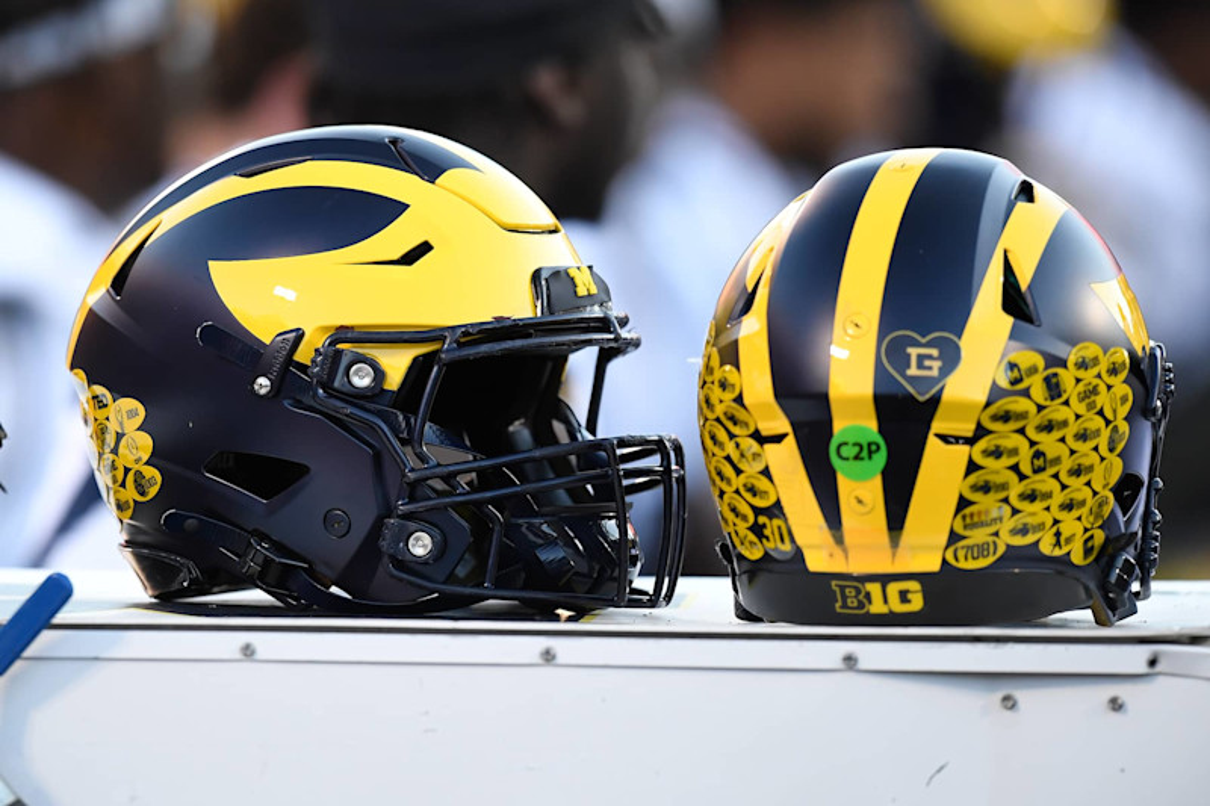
From where the picture was taken, the helmet vent hole at (254, 472) is about 1.228 meters away.
The object referred to as the helmet vent hole at (254, 472) is roughly 0.058 meters long.
The distance from the helmet vent hole at (254, 472) to the yellow helmet stripe at (865, 351) is 0.365 meters.
Looking through the camera, the yellow helmet stripe at (865, 351) is about 1.117 meters away.
